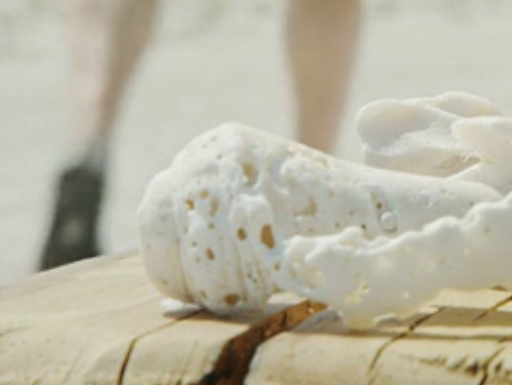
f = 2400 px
depth at the black shoe located at (74, 218):
12 feet
